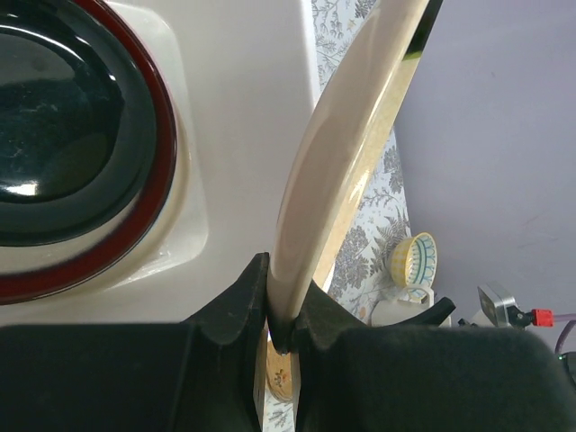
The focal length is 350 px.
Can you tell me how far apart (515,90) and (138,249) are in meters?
0.58

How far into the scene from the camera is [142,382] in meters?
0.03

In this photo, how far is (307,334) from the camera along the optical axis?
69 mm

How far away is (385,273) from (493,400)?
648mm

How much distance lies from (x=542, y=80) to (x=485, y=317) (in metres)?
0.35

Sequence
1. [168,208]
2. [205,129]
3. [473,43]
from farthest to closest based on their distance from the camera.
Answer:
[473,43]
[205,129]
[168,208]

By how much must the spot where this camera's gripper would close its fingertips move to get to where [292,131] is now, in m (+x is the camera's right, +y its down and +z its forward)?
(0.010, -0.083, 0.112)

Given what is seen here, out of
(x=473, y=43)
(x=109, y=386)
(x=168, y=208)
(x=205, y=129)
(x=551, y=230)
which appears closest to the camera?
(x=109, y=386)

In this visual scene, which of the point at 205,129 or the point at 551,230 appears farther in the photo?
the point at 551,230

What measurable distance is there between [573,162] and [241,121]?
518 mm

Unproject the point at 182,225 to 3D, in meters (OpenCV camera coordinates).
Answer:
(-0.096, 0.006, 0.345)

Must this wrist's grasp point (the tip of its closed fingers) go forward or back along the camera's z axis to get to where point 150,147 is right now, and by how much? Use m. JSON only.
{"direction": "forward", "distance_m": 0.097}

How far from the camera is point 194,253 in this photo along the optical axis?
35.4 cm

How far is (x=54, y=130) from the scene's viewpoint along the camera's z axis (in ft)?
0.70

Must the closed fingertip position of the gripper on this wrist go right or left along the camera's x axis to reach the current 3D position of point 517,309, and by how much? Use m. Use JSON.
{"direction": "right", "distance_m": 0.261}

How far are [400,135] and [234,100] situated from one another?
1.567 feet

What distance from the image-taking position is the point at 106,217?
0.754 feet

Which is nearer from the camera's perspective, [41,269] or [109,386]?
[109,386]

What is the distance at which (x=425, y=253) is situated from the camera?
2.193ft

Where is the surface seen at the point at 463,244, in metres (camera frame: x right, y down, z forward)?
(0.362, 0.050, 0.696)

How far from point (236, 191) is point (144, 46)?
138 mm

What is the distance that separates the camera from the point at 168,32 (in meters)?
0.31

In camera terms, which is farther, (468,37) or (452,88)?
(452,88)

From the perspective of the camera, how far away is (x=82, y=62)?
21.8cm

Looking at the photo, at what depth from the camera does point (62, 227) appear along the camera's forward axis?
213 mm

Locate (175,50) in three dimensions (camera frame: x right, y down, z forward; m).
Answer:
(-0.095, -0.152, 0.315)

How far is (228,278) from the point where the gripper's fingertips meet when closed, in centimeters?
18.0
